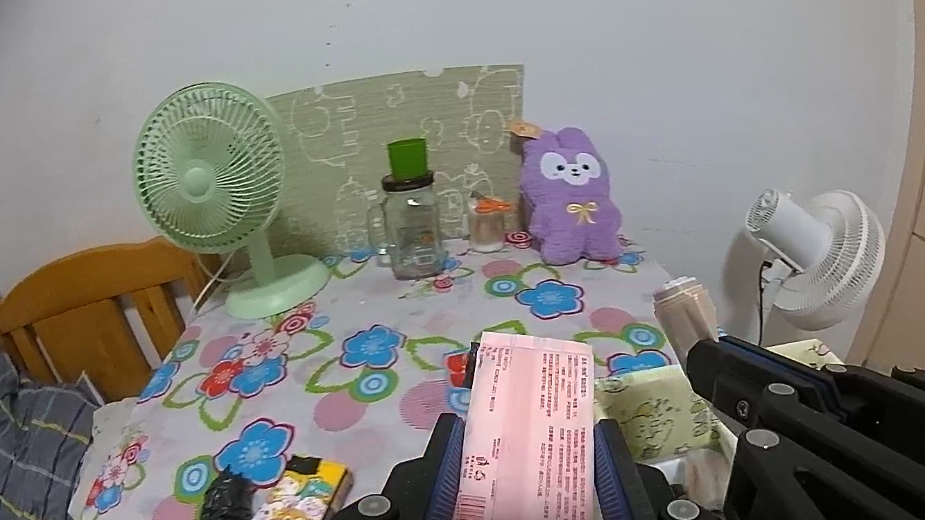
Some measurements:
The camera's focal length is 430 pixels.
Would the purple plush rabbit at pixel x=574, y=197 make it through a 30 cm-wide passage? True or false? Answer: true
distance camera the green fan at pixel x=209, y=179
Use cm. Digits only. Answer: 36.1
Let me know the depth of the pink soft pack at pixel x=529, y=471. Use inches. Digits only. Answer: 4.4
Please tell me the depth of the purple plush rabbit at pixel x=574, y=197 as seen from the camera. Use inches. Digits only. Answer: 23.0
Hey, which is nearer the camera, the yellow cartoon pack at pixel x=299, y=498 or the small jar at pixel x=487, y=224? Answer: yellow cartoon pack
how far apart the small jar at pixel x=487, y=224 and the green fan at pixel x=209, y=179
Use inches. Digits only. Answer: 15.6
